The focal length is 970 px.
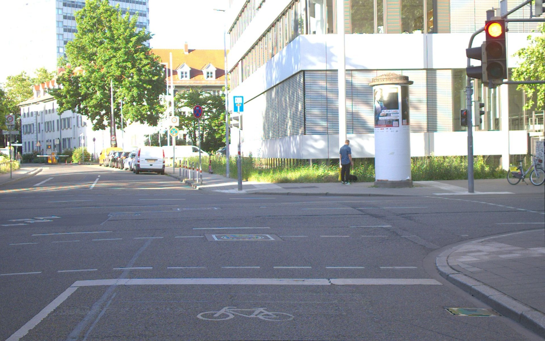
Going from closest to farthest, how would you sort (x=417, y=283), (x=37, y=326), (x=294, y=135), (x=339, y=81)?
(x=37, y=326)
(x=417, y=283)
(x=339, y=81)
(x=294, y=135)

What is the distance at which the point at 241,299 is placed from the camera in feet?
34.0

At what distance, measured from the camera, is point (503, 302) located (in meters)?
9.85

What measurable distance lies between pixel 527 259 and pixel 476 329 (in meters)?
4.83

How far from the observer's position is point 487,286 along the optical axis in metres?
10.9

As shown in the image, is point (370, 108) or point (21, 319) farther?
point (370, 108)

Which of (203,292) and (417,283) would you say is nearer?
(203,292)

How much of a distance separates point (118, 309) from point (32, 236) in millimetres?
8893

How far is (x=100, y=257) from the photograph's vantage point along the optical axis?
14.2 m

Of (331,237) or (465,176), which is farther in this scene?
(465,176)

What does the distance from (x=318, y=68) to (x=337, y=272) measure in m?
34.9

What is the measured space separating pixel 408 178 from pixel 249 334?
28.3 meters

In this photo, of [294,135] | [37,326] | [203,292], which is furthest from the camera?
[294,135]

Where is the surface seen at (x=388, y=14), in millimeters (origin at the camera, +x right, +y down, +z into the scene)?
(6325, -8150, 52224)

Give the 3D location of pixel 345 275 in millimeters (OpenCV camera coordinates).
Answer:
(933, 1346, 12211)

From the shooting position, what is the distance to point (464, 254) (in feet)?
47.1

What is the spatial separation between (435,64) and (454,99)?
1914mm

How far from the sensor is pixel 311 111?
4736 centimetres

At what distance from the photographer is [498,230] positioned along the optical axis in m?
18.1

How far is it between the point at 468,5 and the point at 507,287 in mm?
38883

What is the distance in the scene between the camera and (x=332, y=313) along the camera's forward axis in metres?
9.41

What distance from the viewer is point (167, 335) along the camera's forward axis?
26.9 feet

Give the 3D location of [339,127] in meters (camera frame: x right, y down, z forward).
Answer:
(3.33, -1.91, 47.19)
